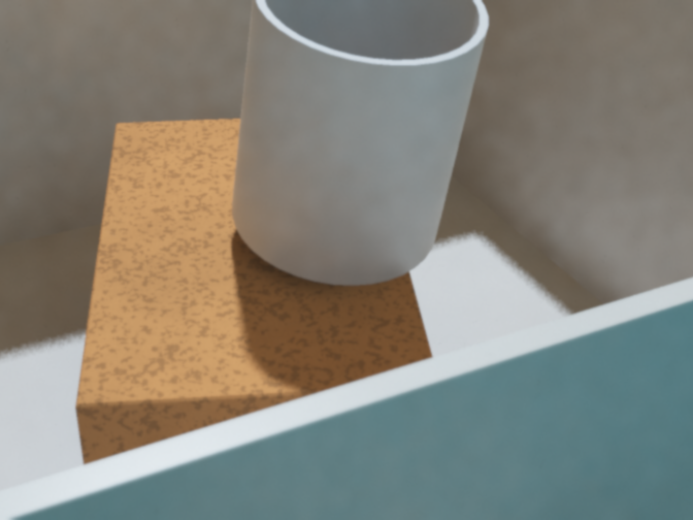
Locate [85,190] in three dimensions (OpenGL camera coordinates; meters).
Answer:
(-0.143, 0.038, -0.649)

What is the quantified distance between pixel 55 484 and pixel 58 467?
314 mm

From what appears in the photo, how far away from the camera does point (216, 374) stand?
0.404 metres

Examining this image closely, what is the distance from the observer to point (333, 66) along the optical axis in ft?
1.276

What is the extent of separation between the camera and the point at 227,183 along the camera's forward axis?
520 millimetres

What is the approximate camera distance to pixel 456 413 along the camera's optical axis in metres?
0.250

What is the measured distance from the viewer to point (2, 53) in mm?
581

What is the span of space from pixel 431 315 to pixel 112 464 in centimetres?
42.3

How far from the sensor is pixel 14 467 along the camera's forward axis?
50.6 cm

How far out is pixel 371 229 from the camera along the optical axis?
43.3 centimetres

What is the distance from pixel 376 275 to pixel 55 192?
25.7 cm

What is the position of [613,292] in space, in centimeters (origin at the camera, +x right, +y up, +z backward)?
(14.3, -1.7, -64.2)

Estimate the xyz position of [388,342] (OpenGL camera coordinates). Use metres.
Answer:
(0.015, -0.029, -0.421)

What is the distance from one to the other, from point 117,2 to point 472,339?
0.249m

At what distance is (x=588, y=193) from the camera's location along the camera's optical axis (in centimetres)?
64.1

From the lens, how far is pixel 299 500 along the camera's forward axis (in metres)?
0.239

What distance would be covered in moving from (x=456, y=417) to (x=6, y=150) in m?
0.420
